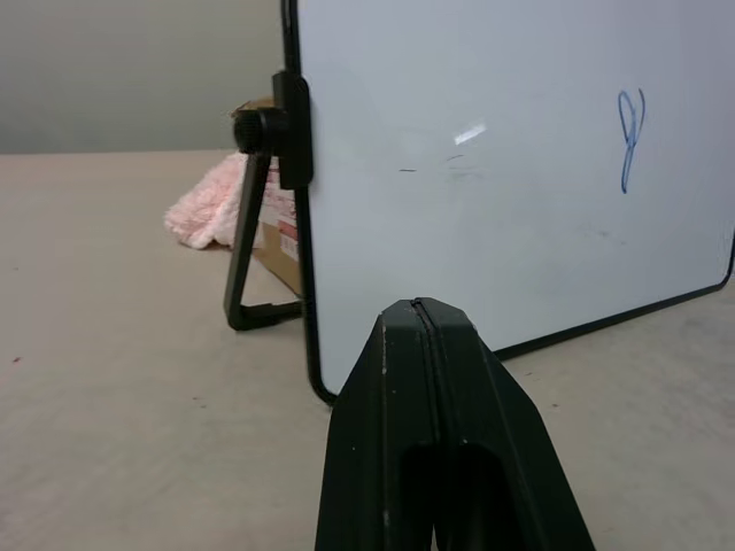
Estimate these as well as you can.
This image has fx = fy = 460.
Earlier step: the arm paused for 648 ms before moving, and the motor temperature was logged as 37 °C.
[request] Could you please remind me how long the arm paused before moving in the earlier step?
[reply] The arm paused for 648 ms.
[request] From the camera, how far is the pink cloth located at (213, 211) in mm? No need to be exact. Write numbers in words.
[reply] three hundred thirty-one millimetres
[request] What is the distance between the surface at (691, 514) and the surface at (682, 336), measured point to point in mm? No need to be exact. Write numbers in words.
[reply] one hundred twenty-one millimetres
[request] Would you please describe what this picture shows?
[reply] A black gripper points towards a black-framed whiteboard with a blue pen mark, standing on a pale surface with a fluffy pink cloth and a cardboard box behind it.
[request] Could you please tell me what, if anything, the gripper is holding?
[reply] The gripper does not appear to be holding anything.
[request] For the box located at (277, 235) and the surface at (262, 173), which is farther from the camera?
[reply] the box located at (277, 235)
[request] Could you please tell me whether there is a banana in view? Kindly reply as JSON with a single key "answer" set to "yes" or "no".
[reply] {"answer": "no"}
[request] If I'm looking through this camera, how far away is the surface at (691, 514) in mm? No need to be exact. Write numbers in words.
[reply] one hundred thirty-eight millimetres
